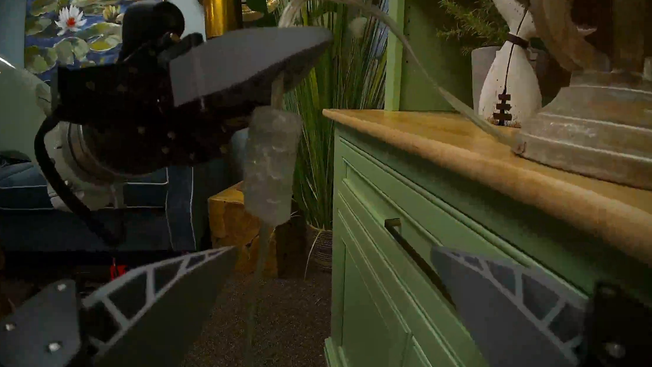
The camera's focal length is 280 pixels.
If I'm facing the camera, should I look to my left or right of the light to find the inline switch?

right

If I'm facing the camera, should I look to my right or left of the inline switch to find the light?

left

